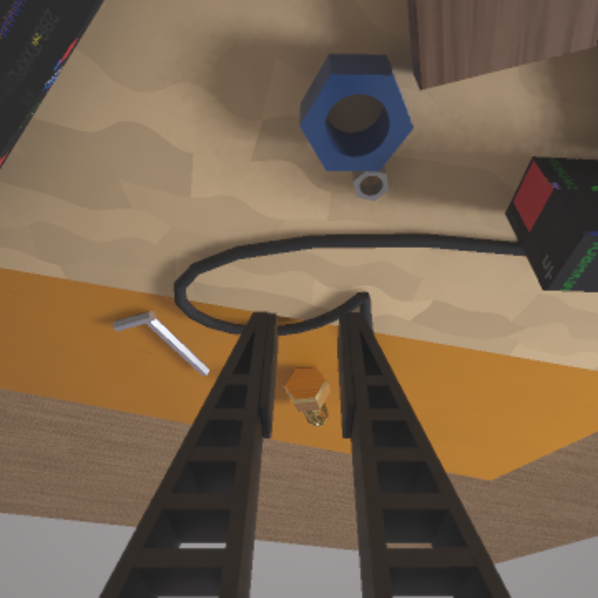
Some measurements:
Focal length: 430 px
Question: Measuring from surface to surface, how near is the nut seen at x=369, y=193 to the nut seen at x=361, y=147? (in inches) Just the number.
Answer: 0.2

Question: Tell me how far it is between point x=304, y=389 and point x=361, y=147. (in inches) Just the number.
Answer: 6.3

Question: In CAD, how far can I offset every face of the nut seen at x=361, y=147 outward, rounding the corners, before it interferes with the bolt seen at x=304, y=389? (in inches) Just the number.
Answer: 5.9

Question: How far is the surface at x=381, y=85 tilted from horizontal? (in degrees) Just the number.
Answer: 0

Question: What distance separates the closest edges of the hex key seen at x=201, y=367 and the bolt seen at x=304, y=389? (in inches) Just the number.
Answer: 1.9

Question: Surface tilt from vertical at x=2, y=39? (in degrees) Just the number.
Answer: 82

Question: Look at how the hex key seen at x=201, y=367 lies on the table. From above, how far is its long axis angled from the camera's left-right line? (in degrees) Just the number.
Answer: 67

